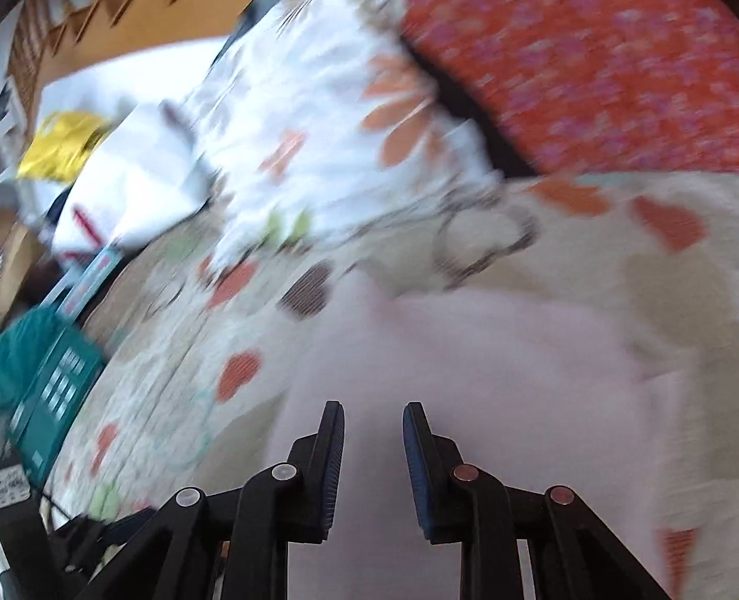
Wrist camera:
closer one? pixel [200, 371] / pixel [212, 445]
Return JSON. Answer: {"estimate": "pixel [212, 445]"}
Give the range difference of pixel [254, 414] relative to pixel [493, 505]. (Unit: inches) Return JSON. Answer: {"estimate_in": 7.5}
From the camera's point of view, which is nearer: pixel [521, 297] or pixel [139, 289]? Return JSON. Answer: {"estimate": "pixel [521, 297]"}
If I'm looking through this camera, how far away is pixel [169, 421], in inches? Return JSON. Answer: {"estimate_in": 11.3}
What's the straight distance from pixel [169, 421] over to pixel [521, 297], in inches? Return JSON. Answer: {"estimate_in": 14.4}
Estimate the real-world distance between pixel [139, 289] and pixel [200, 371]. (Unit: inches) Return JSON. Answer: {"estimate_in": 15.7}
